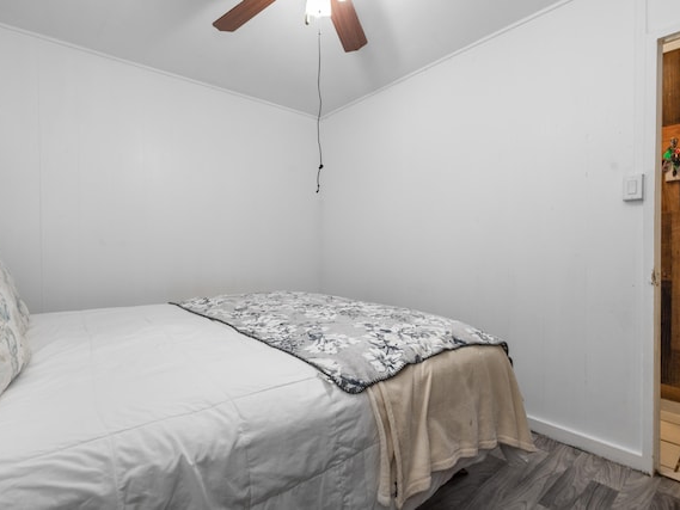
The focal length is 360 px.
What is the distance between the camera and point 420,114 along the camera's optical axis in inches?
106

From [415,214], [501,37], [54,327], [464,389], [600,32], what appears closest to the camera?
[464,389]

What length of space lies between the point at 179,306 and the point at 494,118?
2274 millimetres

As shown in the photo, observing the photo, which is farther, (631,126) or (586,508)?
(631,126)

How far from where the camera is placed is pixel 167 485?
0.74 m

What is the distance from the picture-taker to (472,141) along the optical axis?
2378mm

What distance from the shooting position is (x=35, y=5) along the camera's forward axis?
1.90m

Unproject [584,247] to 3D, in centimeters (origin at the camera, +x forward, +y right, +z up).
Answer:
(193, 128, 4)

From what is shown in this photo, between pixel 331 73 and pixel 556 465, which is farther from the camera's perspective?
pixel 331 73

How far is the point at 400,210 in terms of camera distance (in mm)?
2841

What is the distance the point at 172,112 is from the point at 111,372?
224 cm

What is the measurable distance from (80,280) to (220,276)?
0.96 meters

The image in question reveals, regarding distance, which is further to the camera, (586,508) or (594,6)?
(594,6)

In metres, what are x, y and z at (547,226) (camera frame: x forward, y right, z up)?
(2.06, 1.16, 0.16)

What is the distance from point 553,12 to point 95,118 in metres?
2.86

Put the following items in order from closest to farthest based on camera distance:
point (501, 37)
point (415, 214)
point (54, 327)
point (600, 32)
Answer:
point (54, 327)
point (600, 32)
point (501, 37)
point (415, 214)

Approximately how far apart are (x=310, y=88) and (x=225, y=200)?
46.1 inches

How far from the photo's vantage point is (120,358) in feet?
3.82

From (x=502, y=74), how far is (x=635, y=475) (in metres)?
2.22

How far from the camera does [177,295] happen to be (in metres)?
2.71

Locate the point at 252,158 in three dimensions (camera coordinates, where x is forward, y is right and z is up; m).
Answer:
(3.12, -0.77, 0.85)

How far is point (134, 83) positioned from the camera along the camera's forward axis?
2493mm

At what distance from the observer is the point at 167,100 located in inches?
104
